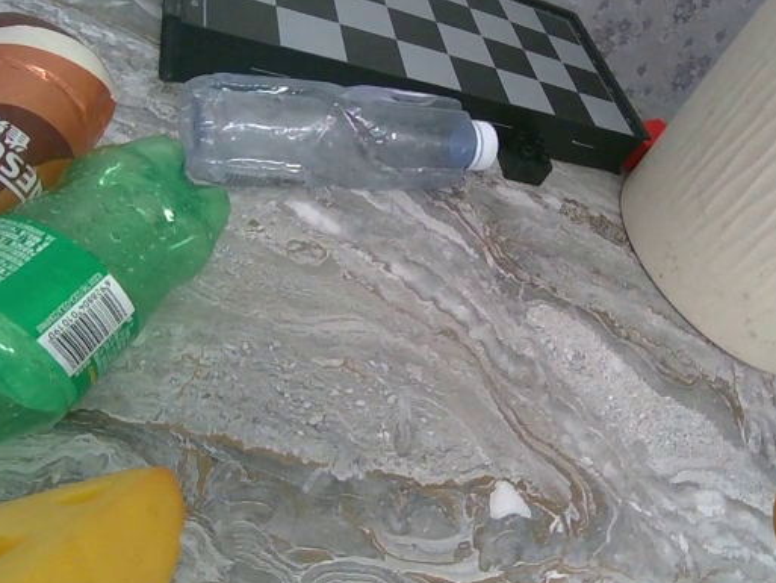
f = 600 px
Operator: To shift a digital zoom from framing the white cap at (486, 146) to framing the green bottle at (82, 277), which horizontal direction must the view pan in the image, right or left?
Robot: left
Operator: Someone says the white cap at (486, 146) is farther from the camera than the green bottle at (82, 277). Are they right?
Robot: yes
Operator: Viewing this image upside down (turned, not mirrored), which side of the green bottle at (82, 277) is the white cap at (486, 146) on, left or right?
Robot: left
Operator: In a depth image where larger numbers mean farther from the camera, which would have the smaller value, the white cap at (486, 146) or the green bottle at (82, 277)?
Robot: the green bottle
